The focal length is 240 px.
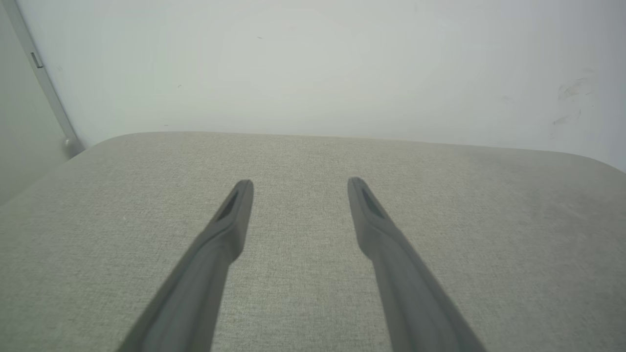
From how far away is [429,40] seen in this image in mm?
565

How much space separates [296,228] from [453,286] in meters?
0.161

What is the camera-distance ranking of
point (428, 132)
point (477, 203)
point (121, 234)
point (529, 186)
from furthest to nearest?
1. point (428, 132)
2. point (529, 186)
3. point (477, 203)
4. point (121, 234)

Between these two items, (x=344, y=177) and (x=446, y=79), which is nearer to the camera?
(x=344, y=177)

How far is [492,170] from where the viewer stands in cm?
39.6

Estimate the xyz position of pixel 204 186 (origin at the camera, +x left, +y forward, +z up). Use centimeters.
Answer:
(14.2, 31.5, -2.5)

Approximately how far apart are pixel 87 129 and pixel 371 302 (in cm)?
87.7

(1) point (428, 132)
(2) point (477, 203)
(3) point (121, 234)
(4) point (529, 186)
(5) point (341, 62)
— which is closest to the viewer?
(3) point (121, 234)

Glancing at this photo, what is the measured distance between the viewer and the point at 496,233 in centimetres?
27.1

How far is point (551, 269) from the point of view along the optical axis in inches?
9.27

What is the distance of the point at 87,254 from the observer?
0.220 meters

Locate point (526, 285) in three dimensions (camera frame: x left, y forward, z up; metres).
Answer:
(-0.209, 0.221, -0.115)

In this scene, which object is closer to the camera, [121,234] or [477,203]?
[121,234]

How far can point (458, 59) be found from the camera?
589mm

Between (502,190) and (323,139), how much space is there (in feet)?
1.009

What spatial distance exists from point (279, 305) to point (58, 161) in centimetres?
82.3

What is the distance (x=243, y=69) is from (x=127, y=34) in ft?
0.908

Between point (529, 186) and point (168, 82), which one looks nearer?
point (529, 186)

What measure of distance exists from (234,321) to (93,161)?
1.206ft

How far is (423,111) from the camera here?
0.654 metres

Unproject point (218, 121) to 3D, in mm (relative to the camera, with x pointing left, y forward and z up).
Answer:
(257, 657, 128)

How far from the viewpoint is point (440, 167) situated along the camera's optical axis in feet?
1.299

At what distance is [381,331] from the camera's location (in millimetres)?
185
